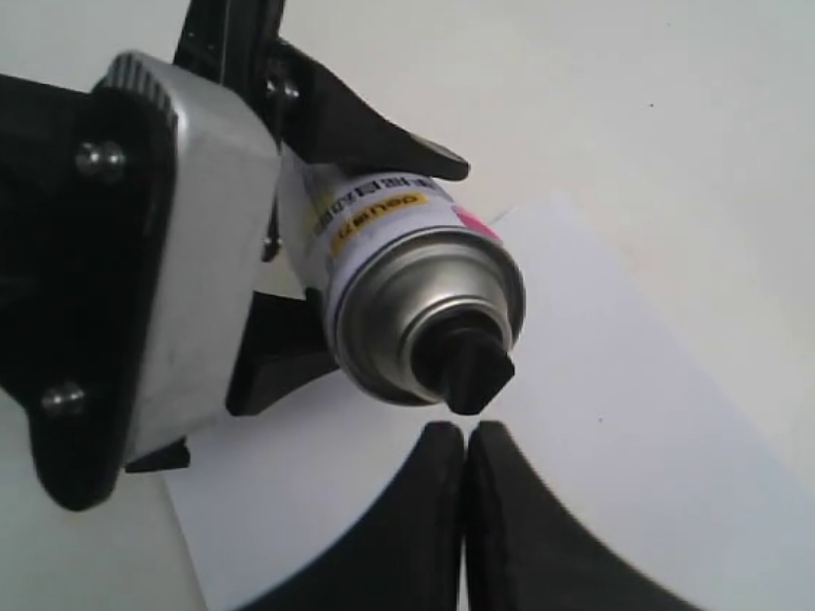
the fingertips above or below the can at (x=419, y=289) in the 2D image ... below
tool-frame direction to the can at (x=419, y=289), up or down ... up
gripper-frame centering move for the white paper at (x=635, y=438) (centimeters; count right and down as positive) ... 7.5, 7.9
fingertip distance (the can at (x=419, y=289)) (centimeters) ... 6.1
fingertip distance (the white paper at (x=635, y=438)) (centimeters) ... 19.2
